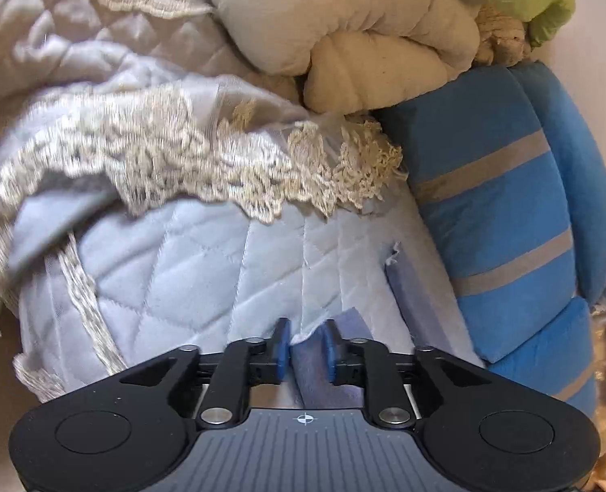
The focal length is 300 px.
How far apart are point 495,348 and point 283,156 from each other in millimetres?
590

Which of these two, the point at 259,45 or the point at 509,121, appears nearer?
the point at 259,45

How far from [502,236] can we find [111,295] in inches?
23.19

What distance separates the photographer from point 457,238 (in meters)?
0.514

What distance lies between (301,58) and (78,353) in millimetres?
318

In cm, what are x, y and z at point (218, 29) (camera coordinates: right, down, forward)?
(-8.6, -22.3, 24.2)

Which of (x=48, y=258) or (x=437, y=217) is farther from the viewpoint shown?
(x=437, y=217)

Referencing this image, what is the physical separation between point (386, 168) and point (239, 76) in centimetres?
27.2

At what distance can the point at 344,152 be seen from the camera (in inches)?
11.46

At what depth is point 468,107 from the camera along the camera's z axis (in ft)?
1.451

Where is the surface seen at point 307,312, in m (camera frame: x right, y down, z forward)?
(0.003, 0.042, 0.189)

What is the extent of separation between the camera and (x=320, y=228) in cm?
24.0

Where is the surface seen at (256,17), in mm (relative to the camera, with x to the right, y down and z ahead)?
(-42, -206, 212)

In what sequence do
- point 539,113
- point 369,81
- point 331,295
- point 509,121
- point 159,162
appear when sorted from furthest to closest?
point 539,113, point 509,121, point 369,81, point 331,295, point 159,162

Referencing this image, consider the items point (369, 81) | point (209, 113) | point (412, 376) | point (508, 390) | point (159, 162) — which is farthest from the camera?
point (369, 81)

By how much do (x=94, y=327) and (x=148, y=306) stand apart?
0.095ft

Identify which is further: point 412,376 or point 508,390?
point 412,376

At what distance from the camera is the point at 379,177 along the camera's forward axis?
42.2 centimetres

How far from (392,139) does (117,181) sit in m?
0.490

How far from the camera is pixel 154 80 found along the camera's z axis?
6.77 inches

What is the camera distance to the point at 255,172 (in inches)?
7.59

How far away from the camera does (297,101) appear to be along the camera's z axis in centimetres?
35.2

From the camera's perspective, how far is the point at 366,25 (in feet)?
0.812
